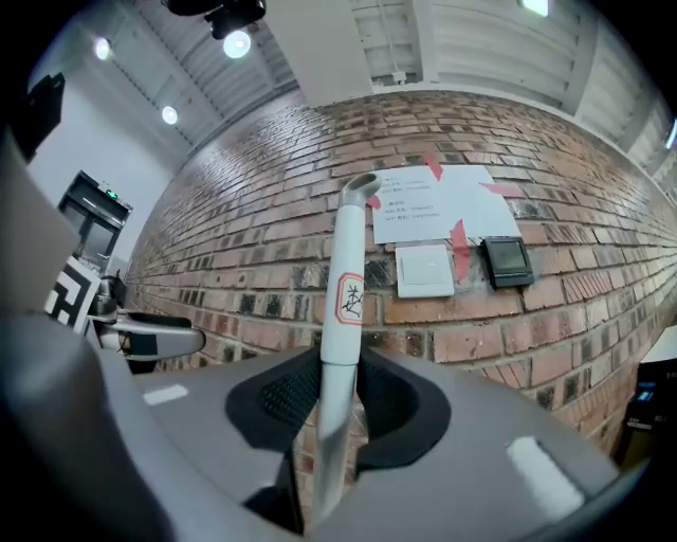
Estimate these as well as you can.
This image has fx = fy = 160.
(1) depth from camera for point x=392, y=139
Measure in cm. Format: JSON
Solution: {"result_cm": 39.7}
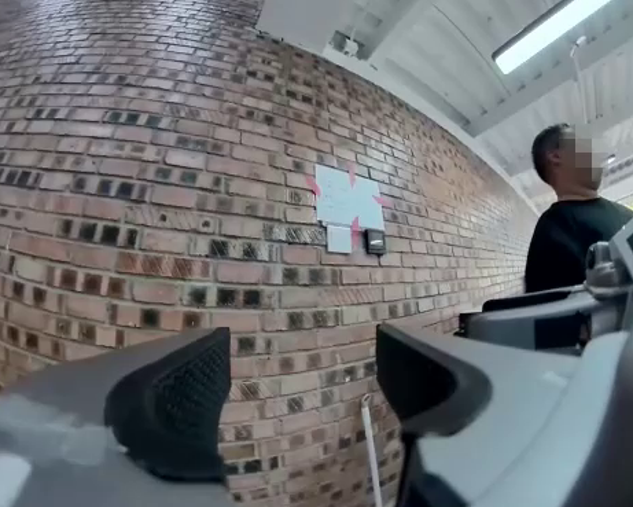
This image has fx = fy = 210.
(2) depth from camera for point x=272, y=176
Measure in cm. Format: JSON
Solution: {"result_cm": 60.0}
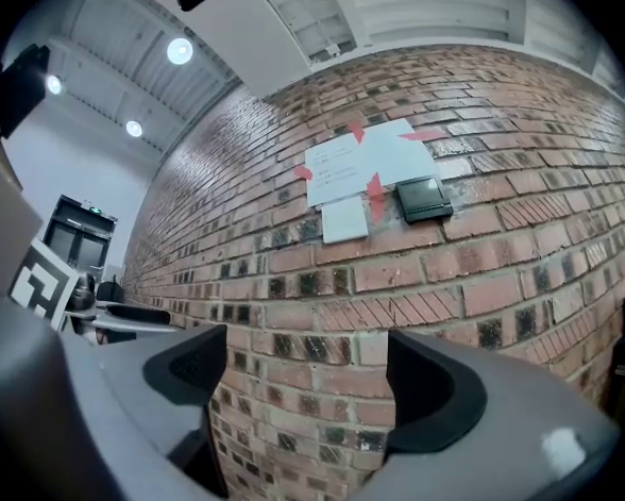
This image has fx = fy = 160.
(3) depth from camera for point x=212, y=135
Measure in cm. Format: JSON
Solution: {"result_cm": 109.1}
